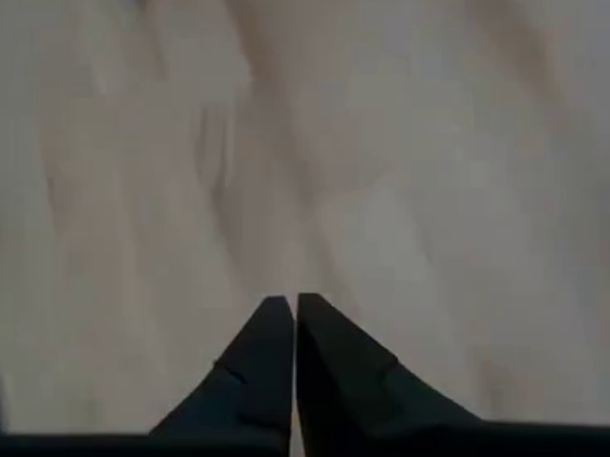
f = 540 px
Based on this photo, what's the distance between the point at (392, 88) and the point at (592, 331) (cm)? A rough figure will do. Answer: I get 15 centimetres.
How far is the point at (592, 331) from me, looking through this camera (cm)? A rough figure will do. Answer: 25 centimetres.
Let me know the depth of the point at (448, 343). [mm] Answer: Its depth is about 260 millimetres.
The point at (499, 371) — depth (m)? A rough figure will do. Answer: 0.25 metres, roughly.
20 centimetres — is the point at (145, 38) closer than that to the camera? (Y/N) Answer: N
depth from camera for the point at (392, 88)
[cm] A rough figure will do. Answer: Depth: 29 centimetres.
